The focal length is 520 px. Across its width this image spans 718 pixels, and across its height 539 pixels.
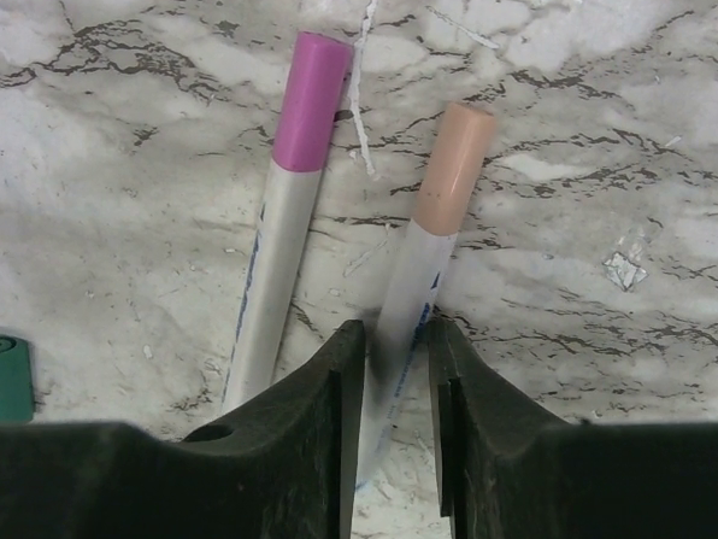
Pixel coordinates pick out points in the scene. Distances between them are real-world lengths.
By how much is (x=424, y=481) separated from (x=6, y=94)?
0.536ft

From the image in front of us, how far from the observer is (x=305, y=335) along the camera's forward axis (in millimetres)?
158

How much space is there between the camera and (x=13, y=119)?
0.481 ft

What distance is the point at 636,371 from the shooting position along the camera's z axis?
14.3cm

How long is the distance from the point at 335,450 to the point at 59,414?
0.435 ft

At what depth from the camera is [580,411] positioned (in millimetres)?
152

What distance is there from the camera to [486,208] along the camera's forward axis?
0.435 ft

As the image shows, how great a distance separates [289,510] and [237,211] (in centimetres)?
9.5

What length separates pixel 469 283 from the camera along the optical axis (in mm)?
142

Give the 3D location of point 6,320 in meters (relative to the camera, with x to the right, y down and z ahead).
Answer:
(-0.108, 0.016, 0.175)

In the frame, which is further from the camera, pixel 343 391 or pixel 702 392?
pixel 702 392

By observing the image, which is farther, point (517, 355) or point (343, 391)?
point (517, 355)

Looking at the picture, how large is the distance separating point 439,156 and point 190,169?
6.6 centimetres

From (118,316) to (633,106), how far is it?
155 mm

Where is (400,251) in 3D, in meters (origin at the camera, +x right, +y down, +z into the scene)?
(0.012, -0.005, 0.141)

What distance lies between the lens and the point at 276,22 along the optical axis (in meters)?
0.12

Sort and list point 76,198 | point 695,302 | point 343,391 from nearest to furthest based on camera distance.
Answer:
point 343,391 < point 695,302 < point 76,198

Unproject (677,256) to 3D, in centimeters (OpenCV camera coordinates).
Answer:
(8.4, -0.4, 12.8)

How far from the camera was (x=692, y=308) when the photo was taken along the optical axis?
133 millimetres

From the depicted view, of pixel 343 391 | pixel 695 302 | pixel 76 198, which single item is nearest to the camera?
pixel 343 391

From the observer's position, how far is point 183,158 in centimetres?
14.2

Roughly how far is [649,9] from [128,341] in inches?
6.64

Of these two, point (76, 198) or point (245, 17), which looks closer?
point (245, 17)
